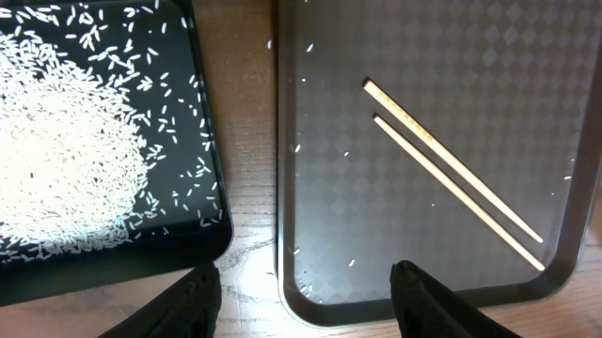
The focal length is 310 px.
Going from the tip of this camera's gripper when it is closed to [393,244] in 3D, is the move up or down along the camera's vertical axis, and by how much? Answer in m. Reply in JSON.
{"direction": "down", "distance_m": 0.034}

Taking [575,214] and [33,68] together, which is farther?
[575,214]

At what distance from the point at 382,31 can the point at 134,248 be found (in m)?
0.252

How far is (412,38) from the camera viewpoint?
24.0 centimetres

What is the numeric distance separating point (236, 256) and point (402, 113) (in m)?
0.181

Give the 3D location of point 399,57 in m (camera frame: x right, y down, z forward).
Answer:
(0.075, -0.089, 0.240)

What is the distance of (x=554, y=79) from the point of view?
0.890ft

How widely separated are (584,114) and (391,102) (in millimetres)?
198

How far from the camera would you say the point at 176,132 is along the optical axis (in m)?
0.221

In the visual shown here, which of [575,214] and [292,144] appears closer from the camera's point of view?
[292,144]

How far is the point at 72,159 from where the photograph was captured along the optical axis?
0.210 meters

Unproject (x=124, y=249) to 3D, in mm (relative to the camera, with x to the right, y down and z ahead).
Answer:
(-136, 60, 230)

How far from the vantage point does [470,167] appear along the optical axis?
275mm

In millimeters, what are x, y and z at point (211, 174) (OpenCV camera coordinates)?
(-70, 3, 232)

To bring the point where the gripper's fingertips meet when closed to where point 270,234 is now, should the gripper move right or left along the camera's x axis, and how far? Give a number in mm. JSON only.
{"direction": "left", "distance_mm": 27}

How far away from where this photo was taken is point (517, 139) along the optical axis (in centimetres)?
27.8

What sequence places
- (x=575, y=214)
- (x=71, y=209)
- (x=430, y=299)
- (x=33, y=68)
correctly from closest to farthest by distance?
(x=430, y=299), (x=33, y=68), (x=71, y=209), (x=575, y=214)

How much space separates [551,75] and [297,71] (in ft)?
0.757

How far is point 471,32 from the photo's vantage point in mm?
247

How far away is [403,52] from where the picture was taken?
0.240 metres

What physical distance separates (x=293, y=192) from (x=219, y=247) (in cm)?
7.1

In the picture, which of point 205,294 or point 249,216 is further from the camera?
point 249,216

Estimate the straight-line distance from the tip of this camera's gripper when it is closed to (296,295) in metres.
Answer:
0.188

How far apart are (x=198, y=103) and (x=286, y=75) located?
67 millimetres

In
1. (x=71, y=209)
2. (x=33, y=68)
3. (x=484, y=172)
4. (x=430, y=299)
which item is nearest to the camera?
(x=430, y=299)

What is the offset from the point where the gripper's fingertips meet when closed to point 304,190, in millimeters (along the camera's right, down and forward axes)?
(1, -17, 154)

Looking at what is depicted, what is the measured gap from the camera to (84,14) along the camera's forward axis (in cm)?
19.5
